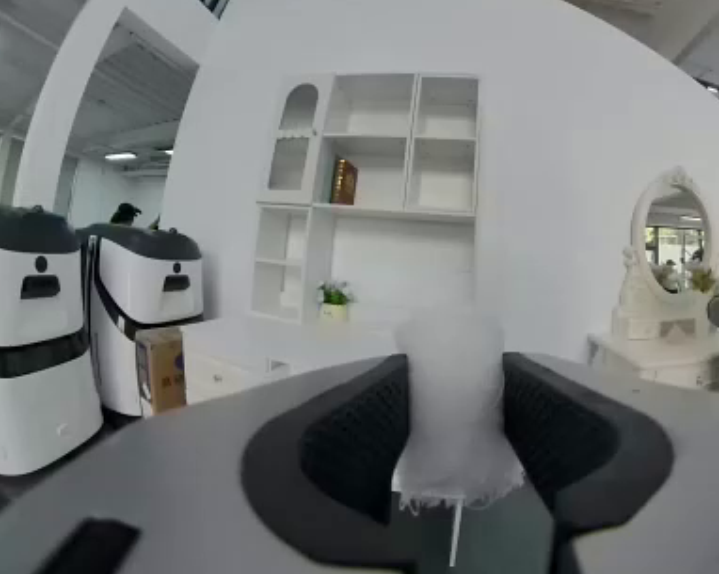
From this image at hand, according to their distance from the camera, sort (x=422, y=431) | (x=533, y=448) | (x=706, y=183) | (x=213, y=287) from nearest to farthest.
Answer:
1. (x=533, y=448)
2. (x=422, y=431)
3. (x=706, y=183)
4. (x=213, y=287)

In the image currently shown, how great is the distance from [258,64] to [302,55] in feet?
1.114

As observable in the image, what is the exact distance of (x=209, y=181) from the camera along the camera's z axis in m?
1.753

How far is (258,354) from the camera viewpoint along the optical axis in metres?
0.921

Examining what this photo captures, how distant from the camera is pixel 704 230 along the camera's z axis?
2.491 ft

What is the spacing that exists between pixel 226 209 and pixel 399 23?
1.509 m

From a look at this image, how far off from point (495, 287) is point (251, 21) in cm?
247.9

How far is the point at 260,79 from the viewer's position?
5.153 ft

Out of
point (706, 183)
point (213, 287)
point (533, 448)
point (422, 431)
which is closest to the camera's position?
point (533, 448)

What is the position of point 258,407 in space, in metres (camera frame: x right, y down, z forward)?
(-0.031, 0.036, 0.087)

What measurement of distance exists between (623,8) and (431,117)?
5.072m

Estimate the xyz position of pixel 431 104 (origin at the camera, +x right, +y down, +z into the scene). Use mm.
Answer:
(317, -906, 1197)

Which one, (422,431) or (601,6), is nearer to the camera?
(422,431)

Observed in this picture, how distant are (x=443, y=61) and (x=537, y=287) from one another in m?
1.286

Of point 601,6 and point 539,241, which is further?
point 601,6

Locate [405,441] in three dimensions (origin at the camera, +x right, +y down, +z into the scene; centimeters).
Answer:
(1.6, 6.6, 11.8)

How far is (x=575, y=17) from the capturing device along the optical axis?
32.96 inches

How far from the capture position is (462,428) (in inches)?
4.29

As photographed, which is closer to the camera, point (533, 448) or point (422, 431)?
point (533, 448)

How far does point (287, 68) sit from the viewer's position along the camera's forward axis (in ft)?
4.899

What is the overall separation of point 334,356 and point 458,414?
2.807 ft

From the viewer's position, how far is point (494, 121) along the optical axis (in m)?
1.107

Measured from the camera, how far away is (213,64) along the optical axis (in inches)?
68.51
